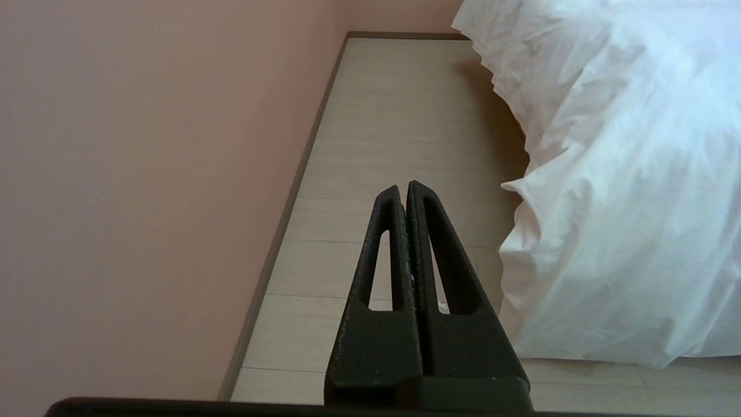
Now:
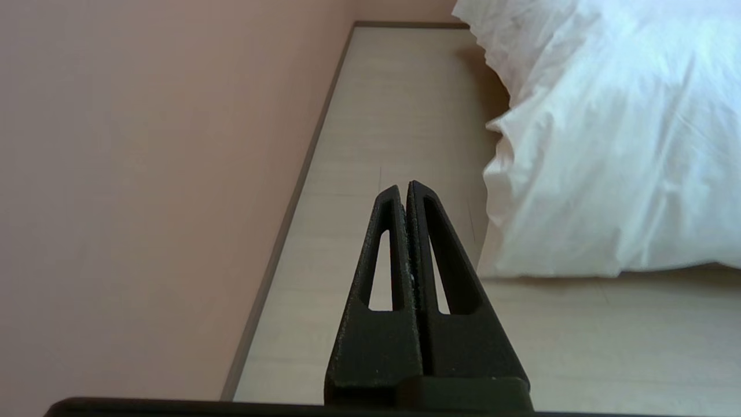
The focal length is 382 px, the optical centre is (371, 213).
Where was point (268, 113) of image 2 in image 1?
[236, 162]
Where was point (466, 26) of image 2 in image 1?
[468, 40]
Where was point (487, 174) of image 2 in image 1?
[504, 250]
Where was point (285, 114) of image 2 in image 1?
[260, 155]
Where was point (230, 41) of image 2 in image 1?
[174, 89]
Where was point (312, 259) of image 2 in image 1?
[293, 328]
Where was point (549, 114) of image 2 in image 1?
[586, 182]
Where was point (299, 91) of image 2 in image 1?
[280, 123]
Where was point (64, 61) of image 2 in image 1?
out of view
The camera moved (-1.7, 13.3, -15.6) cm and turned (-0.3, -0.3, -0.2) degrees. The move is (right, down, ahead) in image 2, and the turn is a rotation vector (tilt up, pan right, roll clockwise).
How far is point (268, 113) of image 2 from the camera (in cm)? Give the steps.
Same point in image 1: (236, 162)
Lens distortion: small
With the camera's turn undone = (236, 162) rotated by (0.3, 0.3, 0.2) degrees = (238, 160)
Disparity in y = 160 - 113 = 47 px
Pixels from centre = 160 - 213 = -53 px
Depth = (focal length · move down - pixels from centre · move ahead) / disparity = (382 · 13.3 - (-53) · (-15.6)) / 47 = (5080.6 - 826.8) / 47 = 4253.8 / 47 = 90.5 cm
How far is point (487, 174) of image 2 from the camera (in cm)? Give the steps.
Same point in image 1: (504, 250)
Lens distortion: small
With the camera's turn undone = (504, 250) rotated by (0.3, 0.3, 0.2) degrees = (506, 249)
Disparity in y = 249 - 174 = 75 px
Pixels from centre = 249 - 213 = 36 px
Depth = (focal length · move down - pixels from centre · move ahead) / disparity = (382 · 13.3 - 36 · (-15.6)) / 75 = (5080.6 - (-561.6)) / 75 = 5642.2 / 75 = 75.2 cm
